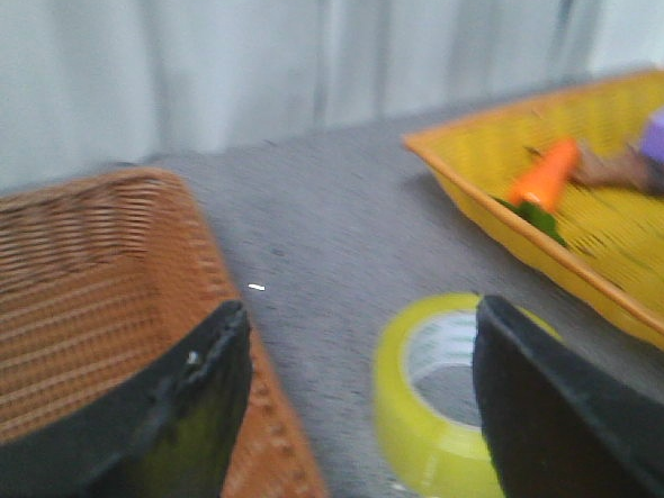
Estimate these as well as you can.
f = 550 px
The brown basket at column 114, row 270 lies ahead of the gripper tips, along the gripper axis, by 269 mm.
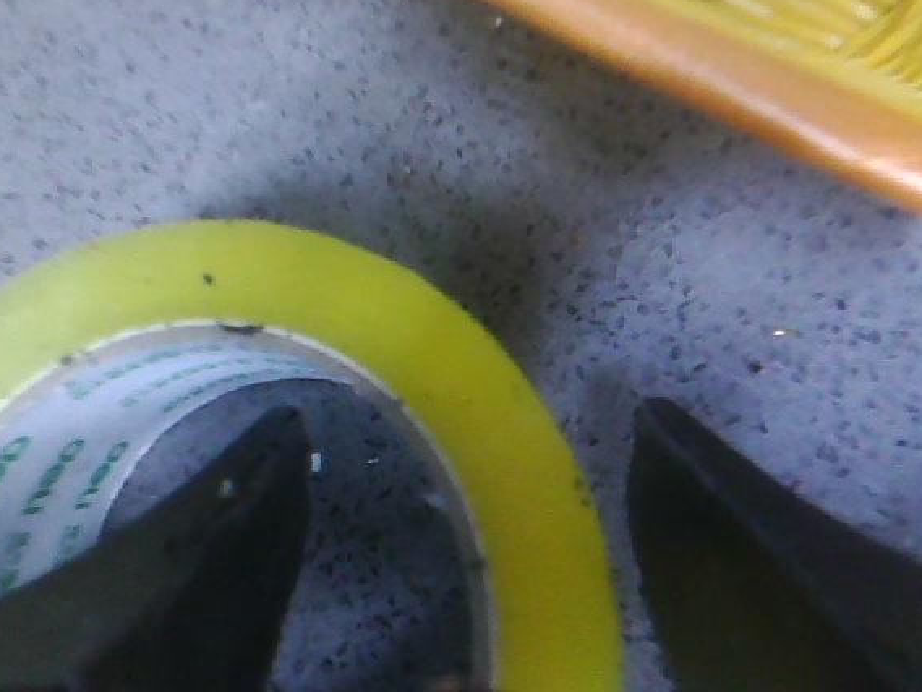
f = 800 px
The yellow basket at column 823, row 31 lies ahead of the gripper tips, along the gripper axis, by 59 mm.
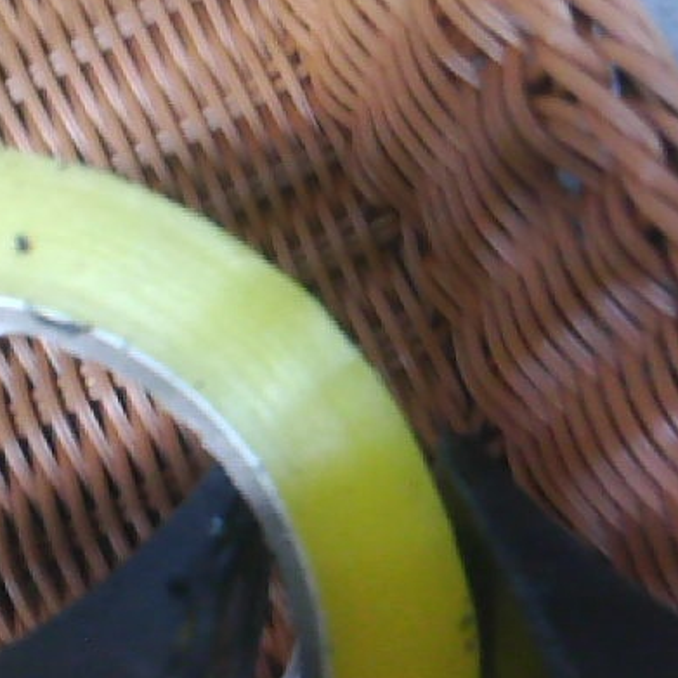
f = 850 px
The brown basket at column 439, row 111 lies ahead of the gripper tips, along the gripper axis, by 50 mm.
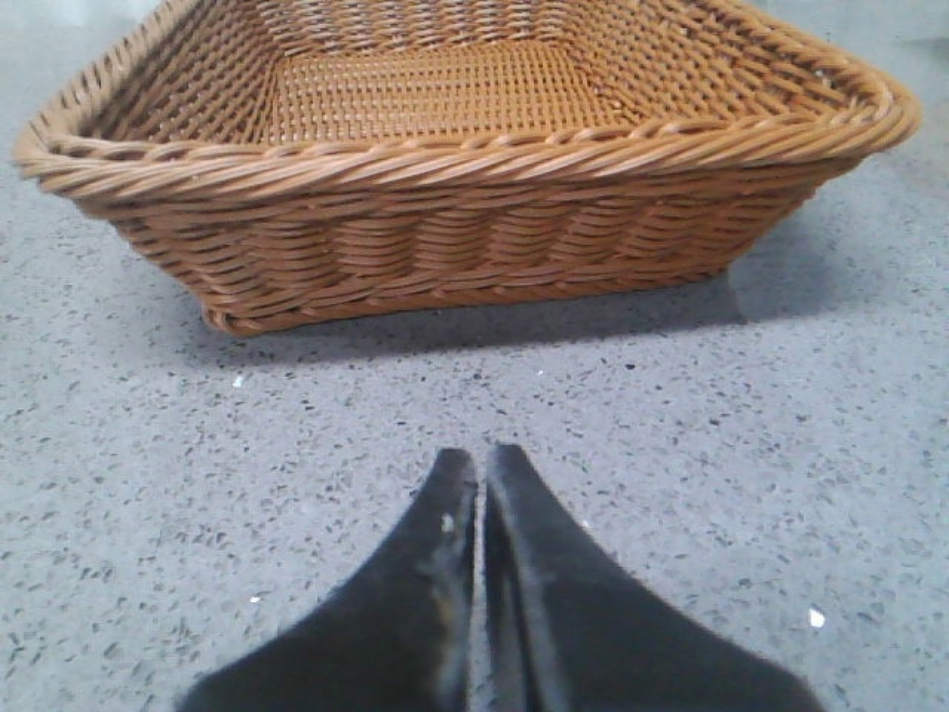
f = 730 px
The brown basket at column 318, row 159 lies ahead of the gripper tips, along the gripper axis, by 78 mm.
